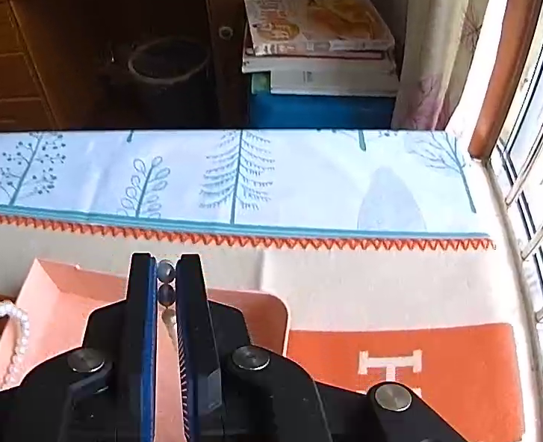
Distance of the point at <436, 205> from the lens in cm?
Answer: It's about 43.1 centimeters away.
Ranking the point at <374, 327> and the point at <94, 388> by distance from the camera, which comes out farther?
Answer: The point at <374, 327> lies farther out.
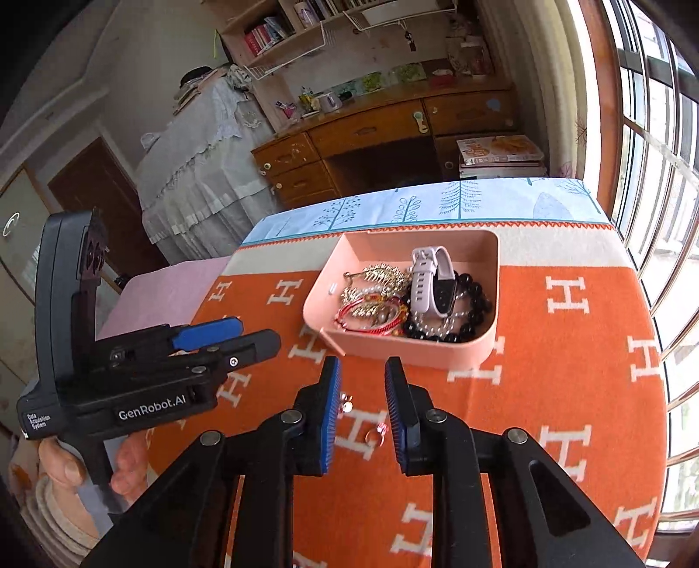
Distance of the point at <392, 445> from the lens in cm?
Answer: It's about 20.3 centimeters away.
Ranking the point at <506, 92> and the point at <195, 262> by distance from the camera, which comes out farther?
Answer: The point at <195, 262> lies farther out.
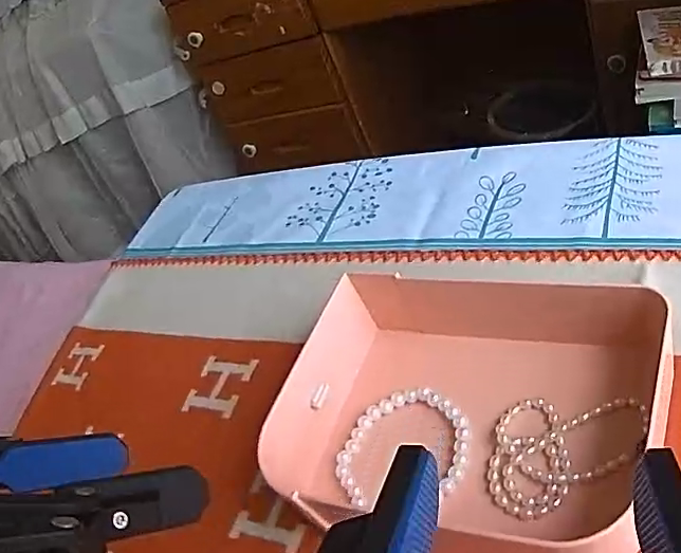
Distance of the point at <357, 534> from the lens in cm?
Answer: It's about 9.4 centimeters away.
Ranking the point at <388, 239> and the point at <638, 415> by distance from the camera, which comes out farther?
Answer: The point at <388, 239> lies farther out.
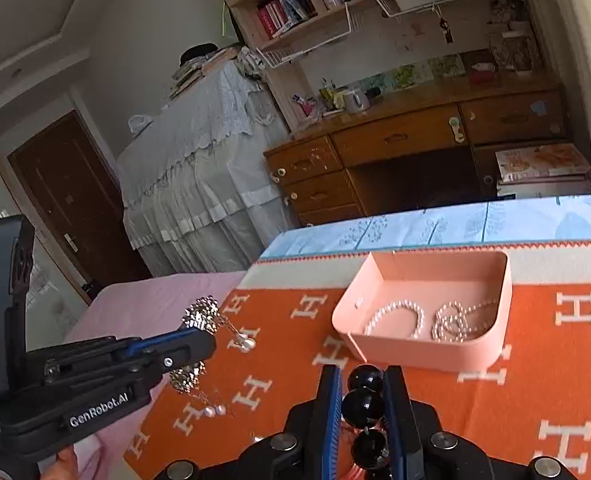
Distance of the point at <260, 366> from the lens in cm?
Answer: It's about 44.9 centimeters away.
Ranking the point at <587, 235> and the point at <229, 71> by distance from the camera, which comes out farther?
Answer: The point at <229, 71> lies farther out.
